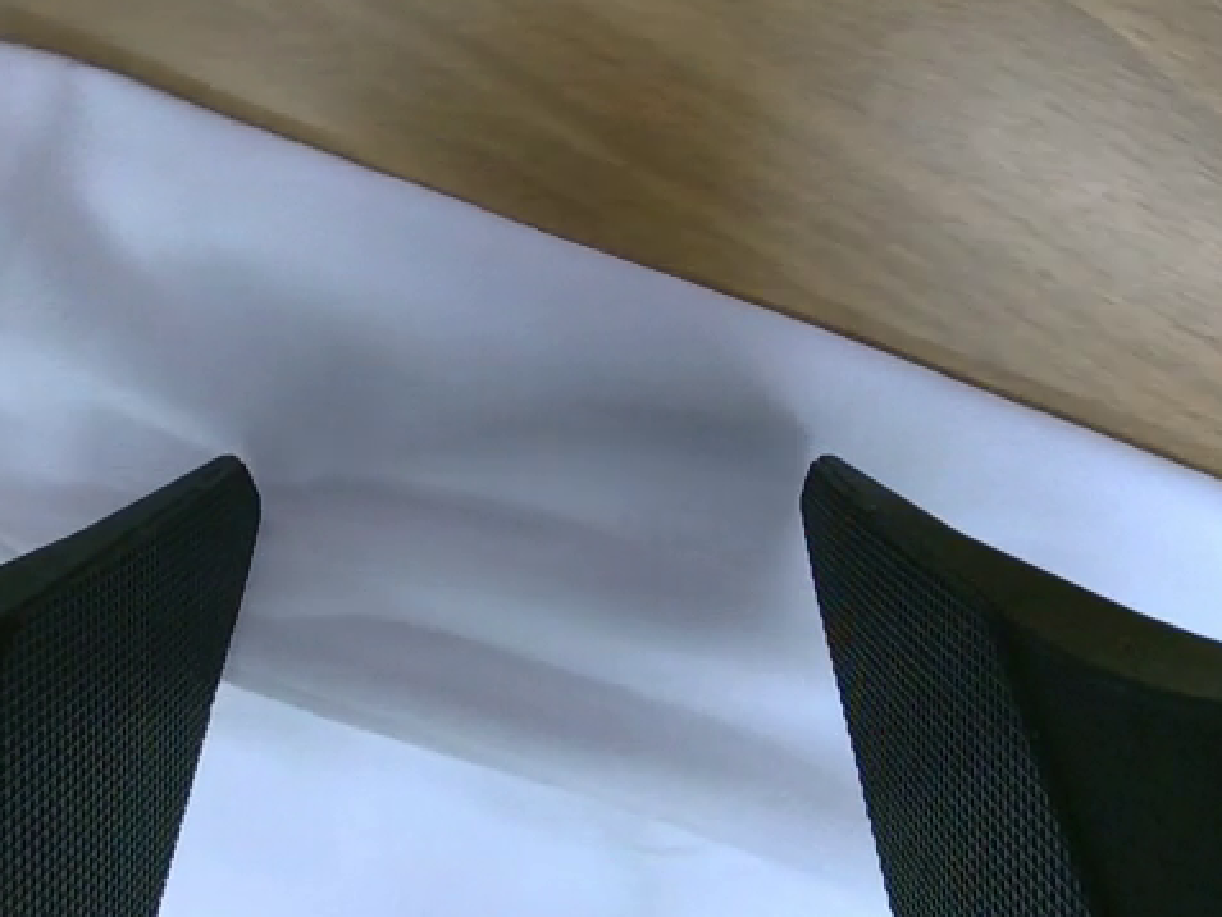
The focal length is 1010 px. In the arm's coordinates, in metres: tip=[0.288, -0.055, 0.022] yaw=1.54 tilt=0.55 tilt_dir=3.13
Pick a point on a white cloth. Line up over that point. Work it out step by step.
White cloth: at (526, 723)
Spot straight below the gripper: (526, 452)
Gap right in the image ~ -0.001 m
Gap up in the image ~ -0.052 m
Image right, in the arm's axes = (cos(yaw), sin(yaw)) = (cos(1.54), sin(1.54)) = (0.031, 1.000)
Image up, in the arm's axes = (-sin(yaw), cos(yaw)) = (-1.000, 0.031)
Move = gap right * image right + gap up * image up = -0.001 * (0.031, 1.000) + (-0.052) * (-1.000, 0.031) = (0.052, -0.003) m
Target = tip + move = (0.288, -0.055) + (0.052, -0.003) = (0.340, -0.058) m
Length of the move = sqrt(0.052**2 + (-0.003)**2) = 0.052 m
Lined up already (within 0.02 m)? 0.052 >= 0.02, so no
